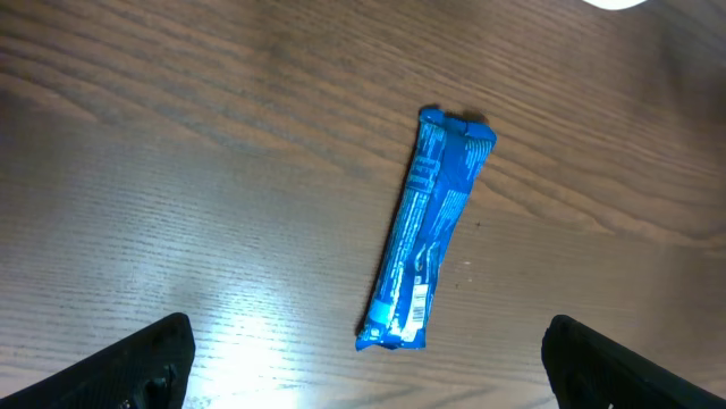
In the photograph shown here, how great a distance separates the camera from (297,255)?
0.931 feet

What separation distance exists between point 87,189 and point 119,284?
6.8cm

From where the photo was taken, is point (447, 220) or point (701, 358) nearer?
point (447, 220)

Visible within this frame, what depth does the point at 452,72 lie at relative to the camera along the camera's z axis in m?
0.284

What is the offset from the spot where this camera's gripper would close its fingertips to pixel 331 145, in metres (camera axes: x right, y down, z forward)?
(-0.024, -0.078, 0.176)

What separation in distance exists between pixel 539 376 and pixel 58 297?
43.0 centimetres

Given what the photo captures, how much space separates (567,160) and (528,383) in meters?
0.233

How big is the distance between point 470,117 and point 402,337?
0.185 m

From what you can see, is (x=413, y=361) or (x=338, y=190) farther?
(x=413, y=361)

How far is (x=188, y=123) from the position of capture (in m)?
0.243

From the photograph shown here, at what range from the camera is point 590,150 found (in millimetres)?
337

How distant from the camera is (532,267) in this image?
0.350 meters

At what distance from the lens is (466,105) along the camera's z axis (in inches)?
11.57

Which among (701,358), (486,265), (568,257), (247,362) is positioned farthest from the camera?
(701,358)

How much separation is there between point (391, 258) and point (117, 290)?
0.196 m

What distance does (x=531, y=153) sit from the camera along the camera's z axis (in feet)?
1.053

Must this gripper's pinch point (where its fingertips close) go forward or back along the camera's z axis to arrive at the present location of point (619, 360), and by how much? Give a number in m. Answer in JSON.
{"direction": "back", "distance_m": 0.027}

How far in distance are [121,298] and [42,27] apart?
17.4 cm

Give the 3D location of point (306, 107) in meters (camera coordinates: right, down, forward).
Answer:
(-0.042, -0.070, 0.261)

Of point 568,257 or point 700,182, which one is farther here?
point 700,182

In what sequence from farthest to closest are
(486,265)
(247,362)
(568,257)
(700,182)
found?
(700,182)
(568,257)
(486,265)
(247,362)

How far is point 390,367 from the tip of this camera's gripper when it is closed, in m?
0.262

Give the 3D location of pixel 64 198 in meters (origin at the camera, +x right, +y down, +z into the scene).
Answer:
(-0.193, -0.005, 0.233)

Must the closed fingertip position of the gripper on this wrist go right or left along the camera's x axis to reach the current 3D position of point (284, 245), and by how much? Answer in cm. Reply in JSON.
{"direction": "left", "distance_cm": 6.1}

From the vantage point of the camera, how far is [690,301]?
425mm

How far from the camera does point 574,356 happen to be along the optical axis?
0.266 ft

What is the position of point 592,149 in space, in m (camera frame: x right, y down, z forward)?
(0.209, -0.052, 0.338)
